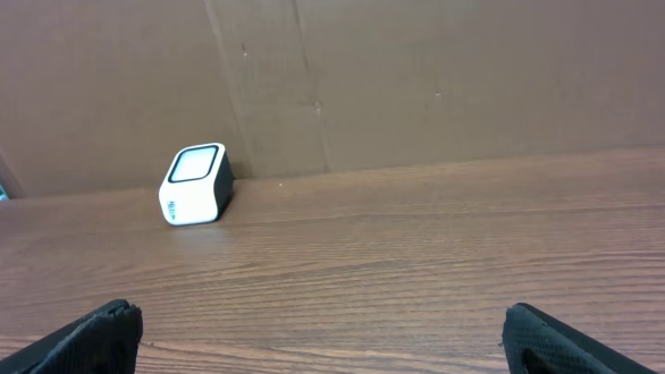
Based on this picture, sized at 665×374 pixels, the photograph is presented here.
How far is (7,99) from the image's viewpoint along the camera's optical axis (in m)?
0.76

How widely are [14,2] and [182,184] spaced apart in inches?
18.96

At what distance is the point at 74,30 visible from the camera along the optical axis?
64.5 centimetres

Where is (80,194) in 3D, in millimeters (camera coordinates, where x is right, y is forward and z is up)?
(-570, 820, -17)

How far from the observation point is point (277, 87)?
0.61 m

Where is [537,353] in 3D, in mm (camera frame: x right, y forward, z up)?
(46, 83, -38)

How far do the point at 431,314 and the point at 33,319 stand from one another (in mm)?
448

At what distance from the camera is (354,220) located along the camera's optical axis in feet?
1.62

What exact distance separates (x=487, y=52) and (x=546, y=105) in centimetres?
12.0

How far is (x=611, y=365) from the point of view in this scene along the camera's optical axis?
6.5cm

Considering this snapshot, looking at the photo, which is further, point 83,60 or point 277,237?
point 83,60

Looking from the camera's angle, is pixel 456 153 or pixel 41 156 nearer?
pixel 456 153

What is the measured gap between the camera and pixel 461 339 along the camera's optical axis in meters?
0.30

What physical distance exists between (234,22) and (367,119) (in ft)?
0.85

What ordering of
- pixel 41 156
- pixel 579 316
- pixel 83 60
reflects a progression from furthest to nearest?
1. pixel 41 156
2. pixel 83 60
3. pixel 579 316

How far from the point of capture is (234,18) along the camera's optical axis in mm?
571

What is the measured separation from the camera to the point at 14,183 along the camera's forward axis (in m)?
0.89

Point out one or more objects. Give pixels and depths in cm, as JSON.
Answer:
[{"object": "cardboard wall", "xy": [446, 61], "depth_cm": 53.9}]
